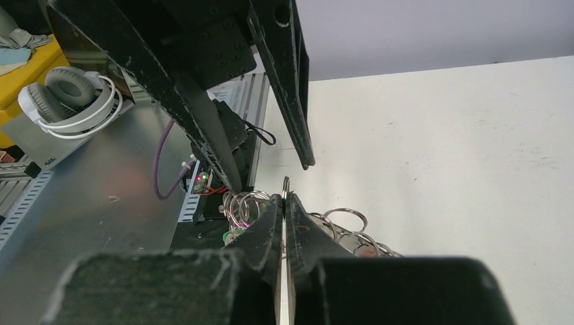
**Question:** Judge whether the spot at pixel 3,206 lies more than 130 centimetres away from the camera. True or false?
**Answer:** False.

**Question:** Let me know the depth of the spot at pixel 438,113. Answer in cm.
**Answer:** Somewhere near 55.4 centimetres.

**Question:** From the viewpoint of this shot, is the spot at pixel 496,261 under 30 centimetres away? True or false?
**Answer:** False.

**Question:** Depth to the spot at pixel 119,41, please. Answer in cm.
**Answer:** Close to 13.0 centimetres.

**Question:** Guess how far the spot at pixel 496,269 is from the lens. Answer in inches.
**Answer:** 14.7 inches or so.

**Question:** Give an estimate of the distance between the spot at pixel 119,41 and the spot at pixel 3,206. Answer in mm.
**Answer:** approx 707 millimetres

